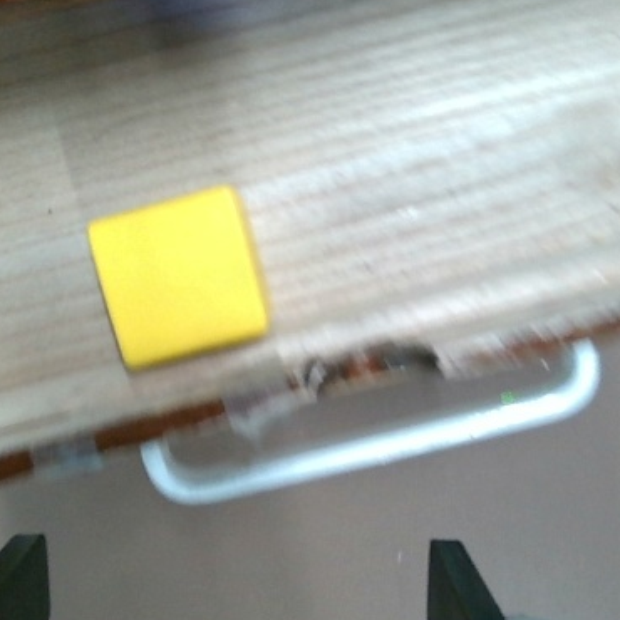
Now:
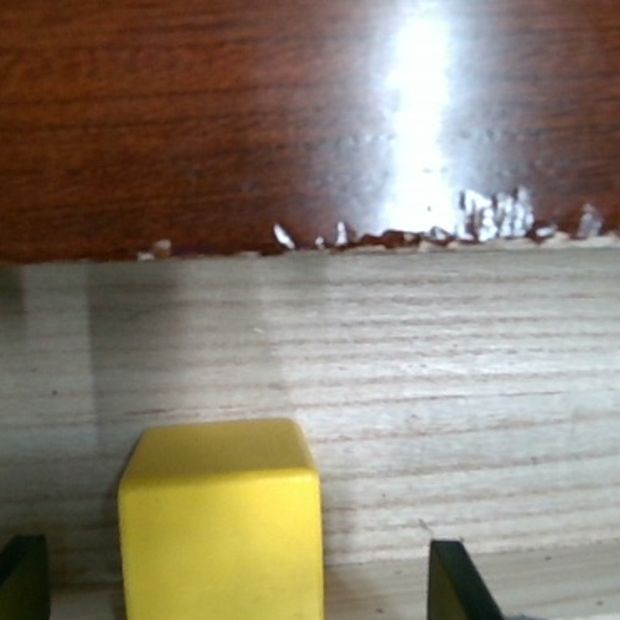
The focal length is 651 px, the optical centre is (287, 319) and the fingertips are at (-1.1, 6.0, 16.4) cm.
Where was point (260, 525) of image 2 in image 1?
[195, 237]
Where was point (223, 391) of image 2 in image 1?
[178, 183]
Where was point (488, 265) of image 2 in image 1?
[368, 29]
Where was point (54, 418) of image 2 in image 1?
[53, 231]
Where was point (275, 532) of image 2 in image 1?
[208, 240]
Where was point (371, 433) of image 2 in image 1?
[305, 194]
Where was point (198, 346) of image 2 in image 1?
[150, 150]
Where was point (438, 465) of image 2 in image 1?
[368, 211]
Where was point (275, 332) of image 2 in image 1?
[208, 127]
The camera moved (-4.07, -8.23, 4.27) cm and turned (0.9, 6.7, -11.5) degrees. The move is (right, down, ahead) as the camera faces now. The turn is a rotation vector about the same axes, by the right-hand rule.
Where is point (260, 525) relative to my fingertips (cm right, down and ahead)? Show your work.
Match in image 1: (195, 237)
Lens distortion: small
With the camera's turn undone = (195, 237) rotated by (-0.9, -6.7, 11.5) degrees = (134, 221)
Disparity in y = 221 - 525 = -304 px
Pixels from centre = 221 - 319 = -98 px
Depth = (focal length × move down - pixels from centre × move ahead) / disparity = (651 × (-8.23) - (-98) × 4.27) / (-304) = (-5357.73 - (-418.46)) / (-304) = -4939.27 / (-304) = 16.2 cm
Right of the camera = (x - centre x) × depth / focal length = (260 - 287) × 16.2 / 651 = -0.7 cm
Down from the camera = (y - centre y) × depth / focal length = (525 - 319) × 16.2 / 651 = 5.1 cm
From the fingertips = (right, down, depth) - fingertips = (-0.7, 5.1, 16.2) - (-1.1, 6.0, 16.4) = (0.4, -0.9, -0.2) cm
Would the fingertips close on that exact spot? yes
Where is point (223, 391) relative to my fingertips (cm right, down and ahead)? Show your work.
Match in image 1: (178, 183)
Lens distortion: small
With the camera's turn undone = (178, 183) rotated by (-0.9, -6.7, 11.5) degrees = (128, 163)
Disparity in y = 163 - 391 = -228 px
Pixels from centre = 163 - 319 = -156 px
Depth = (focal length × move down - pixels from centre × move ahead) / disparity = (651 × (-8.23) - (-156) × 4.27) / (-228) = (-5357.73 - (-666.12)) / (-228) = -4691.61 / (-228) = 20.6 cm
Right of the camera = (x - centre x) × depth / focal length = (223 - 287) × 20.6 / 651 = -2.0 cm
Down from the camera = (y - centre y) × depth / focal length = (391 - 319) × 20.6 / 651 = 2.3 cm
From the fingertips = (right, down, depth) - fingertips = (-2.0, 2.3, 20.6) - (-1.1, 6.0, 16.4) = (-0.9, -3.7, 4.2) cm
Would the fingertips close on that exact spot? no
